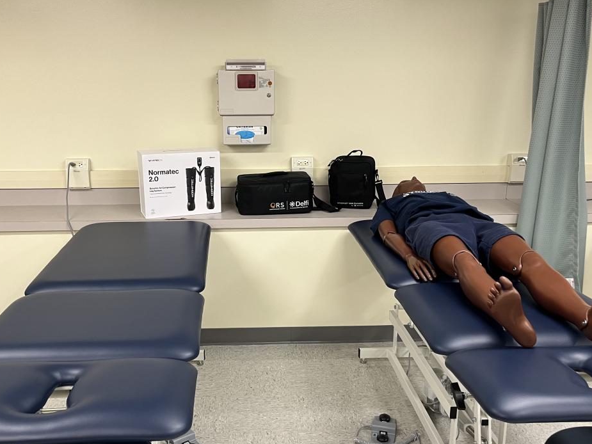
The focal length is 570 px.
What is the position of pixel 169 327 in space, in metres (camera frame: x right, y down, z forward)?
(-0.32, 0.27, 1.45)

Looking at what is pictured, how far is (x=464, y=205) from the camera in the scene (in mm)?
2310

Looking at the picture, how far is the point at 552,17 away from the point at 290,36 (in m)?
1.14

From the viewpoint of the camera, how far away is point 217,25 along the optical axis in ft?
8.99

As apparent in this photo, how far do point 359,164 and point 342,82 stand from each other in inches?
16.9

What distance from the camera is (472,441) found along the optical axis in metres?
2.11

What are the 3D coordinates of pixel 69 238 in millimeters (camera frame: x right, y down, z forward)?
(-1048, 75, 2609)

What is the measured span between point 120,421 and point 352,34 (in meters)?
2.26

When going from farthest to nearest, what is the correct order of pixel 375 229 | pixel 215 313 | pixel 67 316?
pixel 215 313, pixel 375 229, pixel 67 316

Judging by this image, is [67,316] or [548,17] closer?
[67,316]

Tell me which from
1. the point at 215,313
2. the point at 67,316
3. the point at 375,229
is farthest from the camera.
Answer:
the point at 215,313

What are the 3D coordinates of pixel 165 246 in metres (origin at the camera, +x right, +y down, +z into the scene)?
(-0.49, 0.09, 2.13)

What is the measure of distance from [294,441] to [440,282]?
31.8 inches

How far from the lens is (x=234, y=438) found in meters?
2.12

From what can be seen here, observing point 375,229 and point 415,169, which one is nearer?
point 375,229

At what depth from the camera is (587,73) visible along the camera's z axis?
2.82 meters

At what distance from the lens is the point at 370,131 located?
9.60 ft

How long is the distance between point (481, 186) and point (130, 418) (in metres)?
2.41

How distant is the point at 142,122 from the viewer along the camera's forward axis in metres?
2.81

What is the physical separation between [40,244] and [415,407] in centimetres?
178

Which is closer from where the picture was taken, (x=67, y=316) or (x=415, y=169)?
(x=67, y=316)

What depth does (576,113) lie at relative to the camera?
2.50m

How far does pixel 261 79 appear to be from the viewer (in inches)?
108
